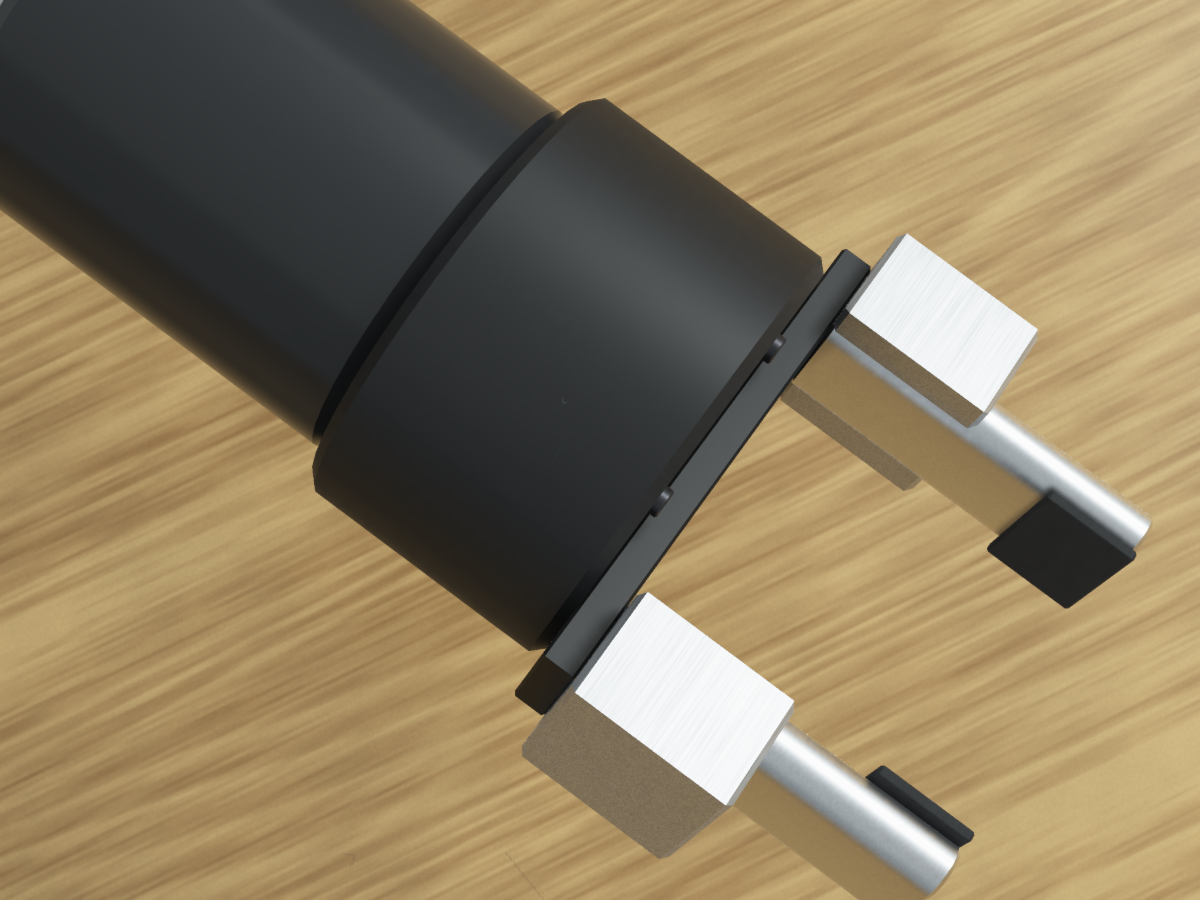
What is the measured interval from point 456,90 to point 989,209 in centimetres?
28.8

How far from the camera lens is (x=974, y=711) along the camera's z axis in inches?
21.96

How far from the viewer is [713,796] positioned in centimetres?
30.2

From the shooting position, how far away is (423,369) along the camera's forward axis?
0.31 m

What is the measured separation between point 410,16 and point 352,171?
1.30 inches

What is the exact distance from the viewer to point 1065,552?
1.151 feet

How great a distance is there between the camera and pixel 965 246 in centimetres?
57.7

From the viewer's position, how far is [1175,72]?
0.58 m

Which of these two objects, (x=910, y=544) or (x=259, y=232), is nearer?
(x=259, y=232)

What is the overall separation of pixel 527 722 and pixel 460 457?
25.9cm

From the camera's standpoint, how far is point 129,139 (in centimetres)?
31.3

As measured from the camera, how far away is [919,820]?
31.6cm

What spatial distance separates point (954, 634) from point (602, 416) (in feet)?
0.92

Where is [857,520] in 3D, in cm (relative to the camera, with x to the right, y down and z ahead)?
(6.8, 1.9, 56.6)

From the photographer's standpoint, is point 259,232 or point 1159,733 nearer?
point 259,232

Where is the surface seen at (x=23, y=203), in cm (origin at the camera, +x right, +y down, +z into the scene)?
(-8.9, -3.8, 32.9)

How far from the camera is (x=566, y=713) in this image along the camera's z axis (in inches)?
12.21

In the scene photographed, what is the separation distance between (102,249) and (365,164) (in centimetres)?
4.6

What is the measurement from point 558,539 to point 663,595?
0.842 ft

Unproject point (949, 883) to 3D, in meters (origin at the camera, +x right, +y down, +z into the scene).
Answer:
(0.090, 0.112, 0.551)
